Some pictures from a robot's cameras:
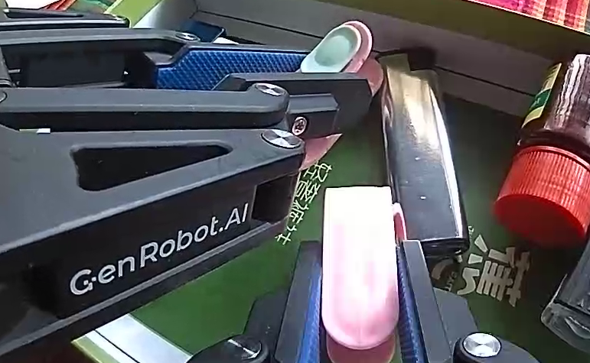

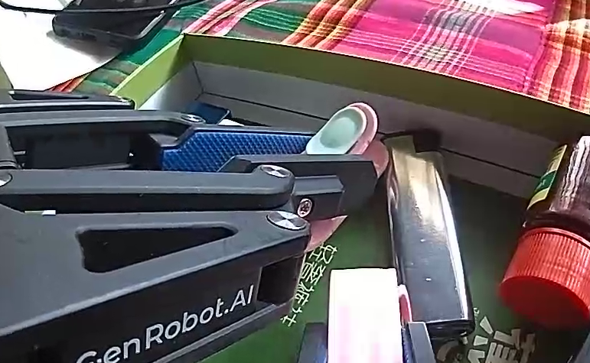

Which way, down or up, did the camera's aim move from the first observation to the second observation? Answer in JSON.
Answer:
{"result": "up"}
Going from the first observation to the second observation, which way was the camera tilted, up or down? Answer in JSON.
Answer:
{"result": "up"}
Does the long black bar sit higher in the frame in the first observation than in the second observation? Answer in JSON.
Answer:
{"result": "yes"}
